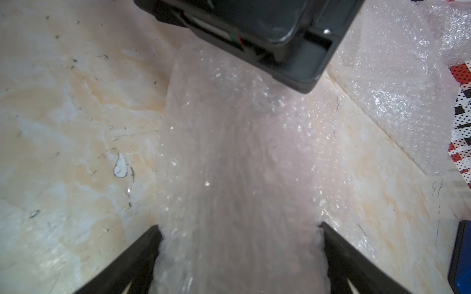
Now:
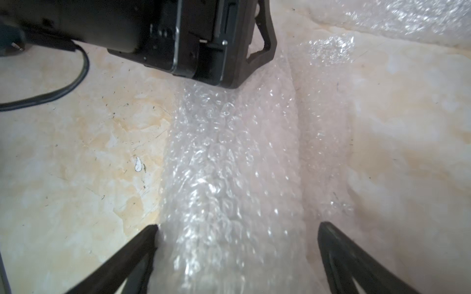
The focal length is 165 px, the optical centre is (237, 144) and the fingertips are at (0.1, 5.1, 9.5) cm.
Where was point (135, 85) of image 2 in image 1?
[123, 32]
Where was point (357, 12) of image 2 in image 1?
[358, 84]
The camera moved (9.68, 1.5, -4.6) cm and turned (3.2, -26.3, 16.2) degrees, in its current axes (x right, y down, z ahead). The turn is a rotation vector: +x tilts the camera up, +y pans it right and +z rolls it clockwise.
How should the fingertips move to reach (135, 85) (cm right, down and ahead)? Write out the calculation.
In image 1: (123, 32)
Lens distortion: small
Without the rotation = (123, 32) rotated by (-3.2, 26.3, -16.2) degrees = (195, 83)
Disparity in x = 195 - 135 = 60 px
Pixels from centre = 195 - 237 = -42 px
Depth = (focal length × move right - pixels from centre × move ahead) / disparity = (165 × 9.68 - (-42) × (-4.6)) / 60 = (1597.2 - 193.2) / 60 = 1404 / 60 = 23.4 cm
Right of the camera ≈ -14.5 cm
Down from the camera ≈ -7.9 cm
Offset = (right, down, depth) - fingertips = (-14.5, -7.9, 23.4) - (0.1, 5.1, 9.5) = (-14.6, -13.0, 13.9) cm
Would closing now pinch that exact spot? no
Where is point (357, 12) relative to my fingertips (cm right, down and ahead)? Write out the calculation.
In image 1: (358, 84)
Lens distortion: small
Without the rotation = (358, 84) rotated by (-3.2, 26.3, -16.2) degrees = (497, -6)
Disparity in x = 497 - 357 = 140 px
Pixels from centre = 497 - 237 = 260 px
Depth = (focal length × move right - pixels from centre × move ahead) / disparity = (165 × 9.68 - 260 × (-4.6)) / 140 = (1597.2 - (-1196)) / 140 = 2793.2 / 140 = 20.0 cm
Right of the camera ≈ 14.6 cm
Down from the camera ≈ -15.0 cm
Offset = (right, down, depth) - fingertips = (14.6, -15.0, 20.0) - (0.1, 5.1, 9.5) = (14.5, -20.1, 10.5) cm
Would closing now pinch that exact spot? no
